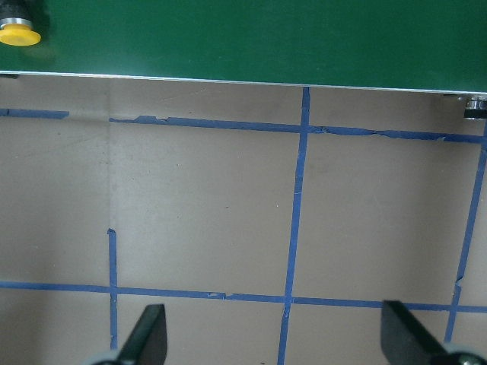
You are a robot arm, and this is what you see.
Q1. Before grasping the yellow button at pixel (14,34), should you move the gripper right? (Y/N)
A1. N

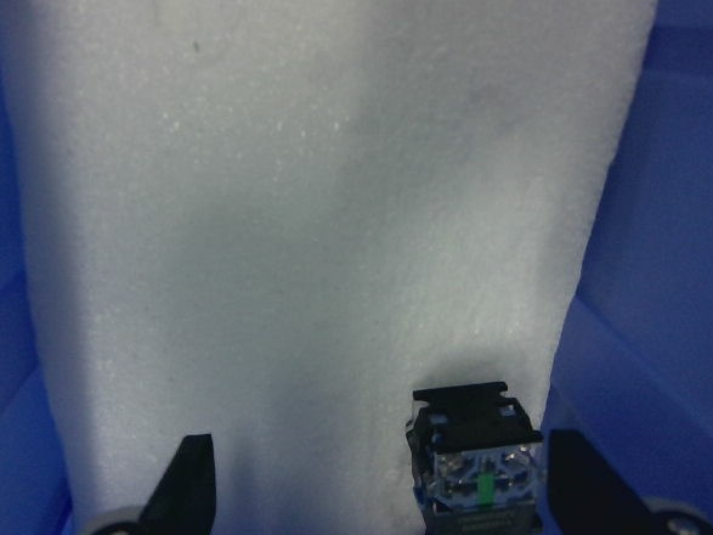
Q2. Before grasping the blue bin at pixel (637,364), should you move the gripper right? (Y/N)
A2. Y

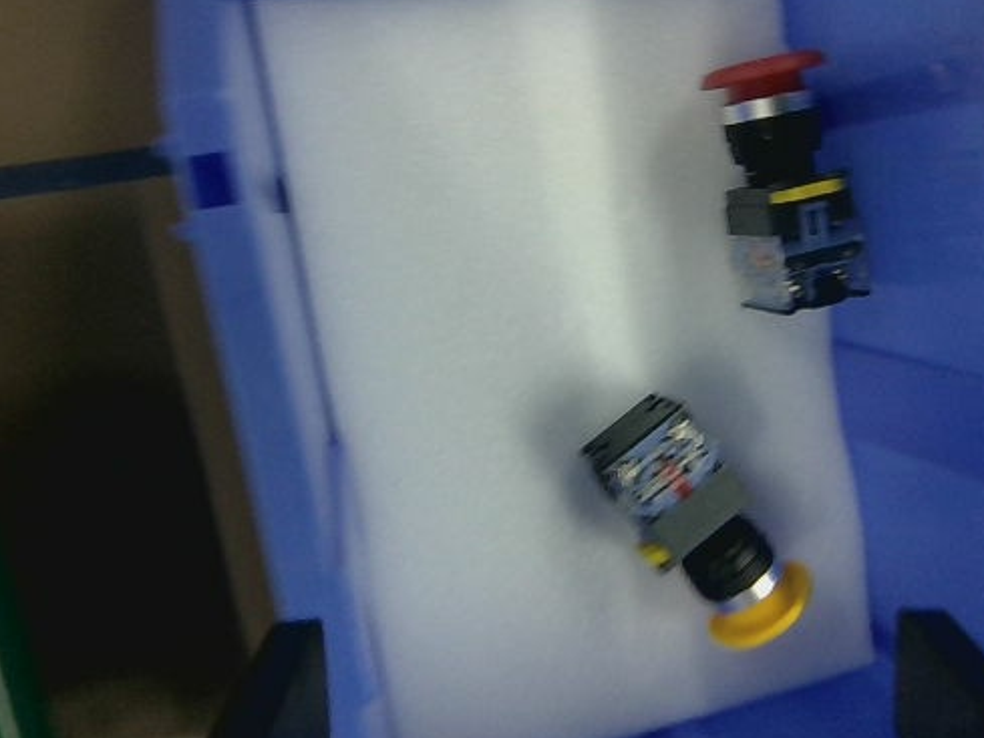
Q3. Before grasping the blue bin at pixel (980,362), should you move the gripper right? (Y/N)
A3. Y

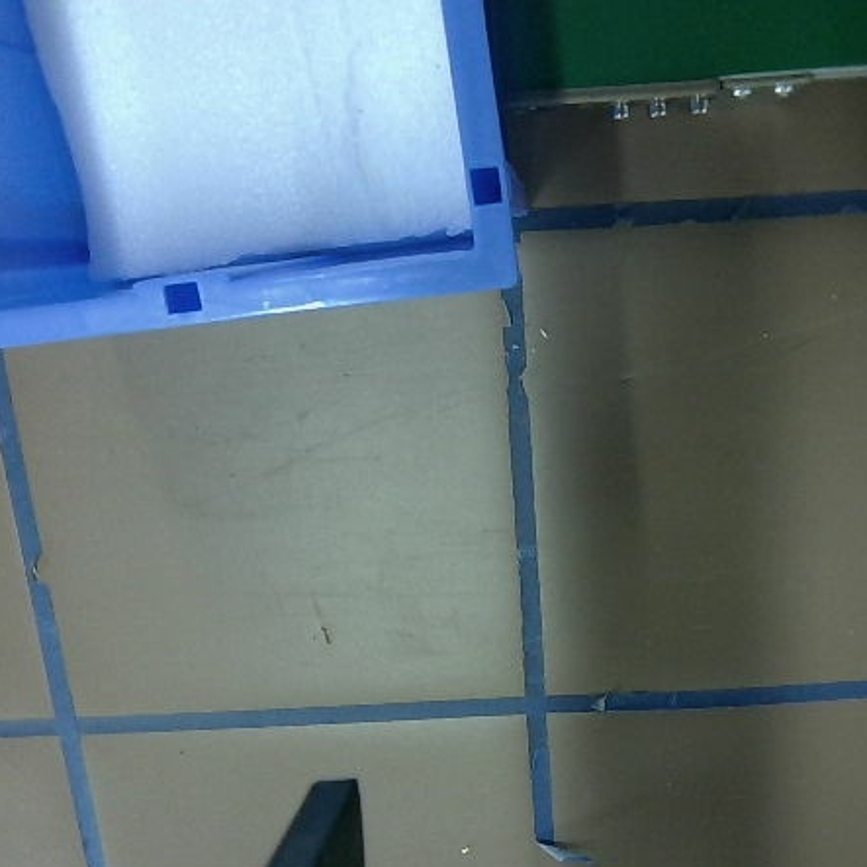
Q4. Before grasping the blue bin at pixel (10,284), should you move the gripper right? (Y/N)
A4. N

